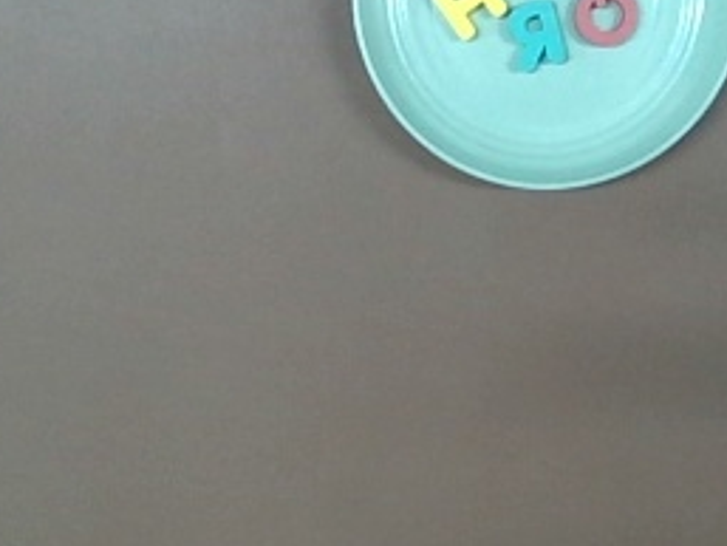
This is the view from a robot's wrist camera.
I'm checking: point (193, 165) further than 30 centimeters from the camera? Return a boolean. true
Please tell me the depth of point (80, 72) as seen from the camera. 59.5 centimeters
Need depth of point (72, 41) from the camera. 59.2 centimeters
